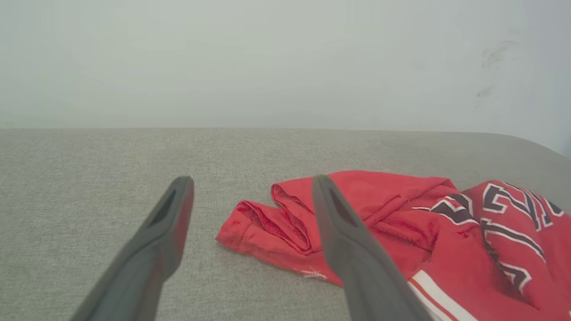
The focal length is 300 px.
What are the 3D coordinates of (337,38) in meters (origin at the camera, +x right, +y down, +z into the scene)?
(0.103, -0.244, 0.608)

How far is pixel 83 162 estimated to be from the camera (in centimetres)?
31.2

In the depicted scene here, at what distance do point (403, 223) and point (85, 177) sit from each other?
1.018 ft

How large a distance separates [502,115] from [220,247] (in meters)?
0.889

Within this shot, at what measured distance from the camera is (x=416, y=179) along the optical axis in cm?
33.6

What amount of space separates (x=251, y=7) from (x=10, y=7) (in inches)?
15.65

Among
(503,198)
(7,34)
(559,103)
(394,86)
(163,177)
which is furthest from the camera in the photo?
(559,103)

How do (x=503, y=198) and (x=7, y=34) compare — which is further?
(x=7, y=34)

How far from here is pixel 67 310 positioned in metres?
0.178

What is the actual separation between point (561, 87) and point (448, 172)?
71.3 centimetres

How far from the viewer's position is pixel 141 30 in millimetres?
509

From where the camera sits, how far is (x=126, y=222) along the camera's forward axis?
0.246 meters

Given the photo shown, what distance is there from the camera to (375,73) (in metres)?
0.671

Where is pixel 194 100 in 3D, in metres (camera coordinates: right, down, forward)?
(-0.187, -0.123, 0.599)

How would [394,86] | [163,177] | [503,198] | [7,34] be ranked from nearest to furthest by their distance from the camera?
[503,198] → [163,177] → [7,34] → [394,86]

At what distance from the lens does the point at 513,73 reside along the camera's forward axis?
0.761m

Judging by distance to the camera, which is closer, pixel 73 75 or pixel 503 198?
pixel 503 198

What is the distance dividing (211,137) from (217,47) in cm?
23.5

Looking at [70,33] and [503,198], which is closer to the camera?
[503,198]

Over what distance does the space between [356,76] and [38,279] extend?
0.632 metres

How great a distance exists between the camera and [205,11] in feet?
1.703

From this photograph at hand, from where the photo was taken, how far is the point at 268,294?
0.213 metres

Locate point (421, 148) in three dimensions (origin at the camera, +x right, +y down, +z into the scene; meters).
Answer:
(0.203, -0.018, 0.463)
